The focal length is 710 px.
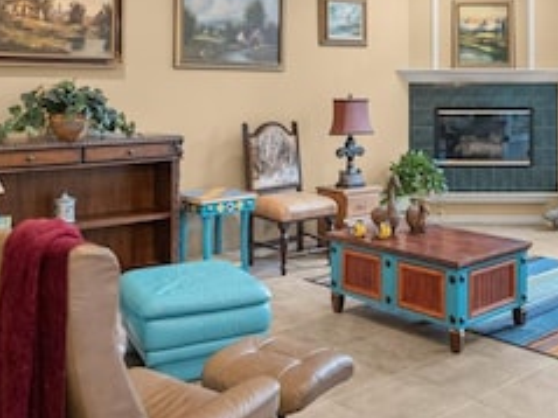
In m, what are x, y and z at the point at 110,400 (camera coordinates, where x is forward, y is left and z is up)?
(1.84, 0.38, -0.43)

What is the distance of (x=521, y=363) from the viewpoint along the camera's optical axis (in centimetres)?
371

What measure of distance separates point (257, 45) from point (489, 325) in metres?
3.08

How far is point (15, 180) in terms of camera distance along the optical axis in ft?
16.3

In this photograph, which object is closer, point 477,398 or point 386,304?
point 477,398

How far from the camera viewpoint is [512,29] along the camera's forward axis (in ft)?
22.6

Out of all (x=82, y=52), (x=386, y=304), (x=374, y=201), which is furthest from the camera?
(x=374, y=201)

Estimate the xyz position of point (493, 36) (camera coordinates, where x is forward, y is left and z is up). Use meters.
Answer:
(6.95, -2.23, 1.79)

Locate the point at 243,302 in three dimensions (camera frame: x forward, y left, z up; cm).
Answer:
(347, 14, -42)

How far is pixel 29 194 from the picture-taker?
5.03 m

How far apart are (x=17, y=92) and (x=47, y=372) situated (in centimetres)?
365

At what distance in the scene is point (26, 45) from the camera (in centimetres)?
495

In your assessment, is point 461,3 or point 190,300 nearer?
point 190,300

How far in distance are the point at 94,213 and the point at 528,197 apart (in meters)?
4.22

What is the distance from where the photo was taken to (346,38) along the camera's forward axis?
6574mm

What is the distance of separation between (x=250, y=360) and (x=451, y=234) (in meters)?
2.08

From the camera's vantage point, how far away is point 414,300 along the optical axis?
410 cm

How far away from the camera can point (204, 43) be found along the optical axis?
5713 millimetres

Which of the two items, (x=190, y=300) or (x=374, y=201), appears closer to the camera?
(x=190, y=300)

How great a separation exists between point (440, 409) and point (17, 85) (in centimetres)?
347

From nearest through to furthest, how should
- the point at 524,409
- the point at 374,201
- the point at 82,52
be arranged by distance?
the point at 524,409, the point at 82,52, the point at 374,201

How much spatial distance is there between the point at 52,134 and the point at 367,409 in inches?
109

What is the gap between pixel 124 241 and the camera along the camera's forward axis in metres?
5.45
